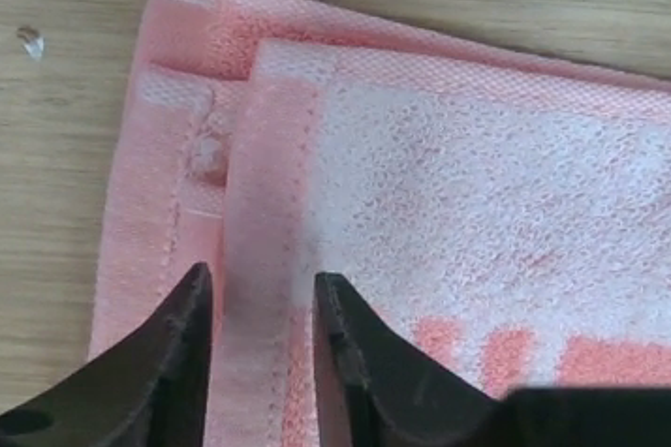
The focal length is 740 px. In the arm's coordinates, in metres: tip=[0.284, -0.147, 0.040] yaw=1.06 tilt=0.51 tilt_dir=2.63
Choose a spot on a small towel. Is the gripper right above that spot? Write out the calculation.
Small towel: pixel (555, 222)
Spot straight below the gripper: (267, 265)
Gap right in the image ≈ 0.063 m
Gap up in the image ≈ 0.009 m
Image right, in the arm's axes = (cos(yaw), sin(yaw)) = (cos(1.06), sin(1.06)) = (0.489, 0.872)
Image up, in the arm's axes = (-sin(yaw), cos(yaw)) = (-0.872, 0.489)
Move = gap right × image right + gap up × image up = 0.063 × (0.489, 0.872) + 0.009 × (-0.872, 0.489) = (0.023, 0.059) m
Target = tip + move = (0.284, -0.147) + (0.023, 0.059) = (0.307, -0.088) m
Length of the move = √(0.023² + 0.059²) = 0.063 m
Lined up (within 0.02 m)? 0.063 ≥ 0.02, so no
